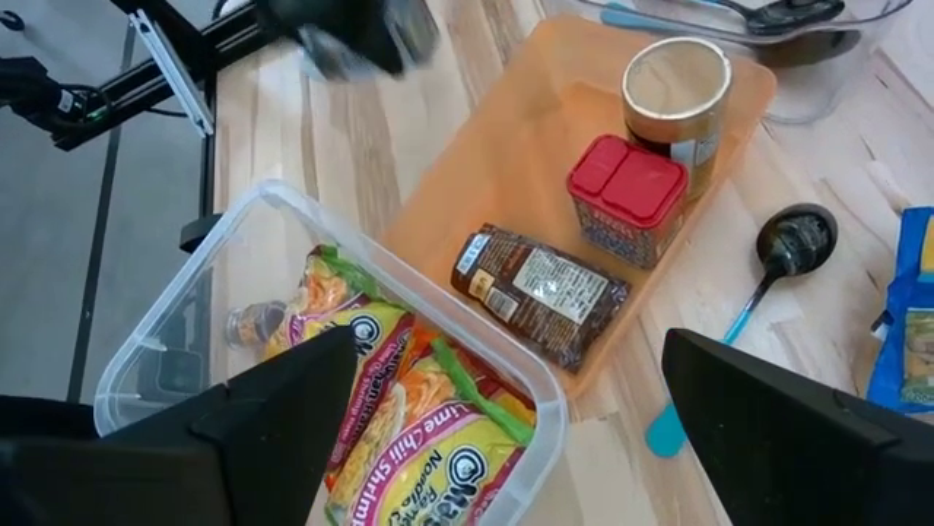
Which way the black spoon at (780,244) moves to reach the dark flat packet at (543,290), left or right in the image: left.
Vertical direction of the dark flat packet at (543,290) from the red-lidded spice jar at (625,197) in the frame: down
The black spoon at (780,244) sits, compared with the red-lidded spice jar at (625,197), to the right in the photo.
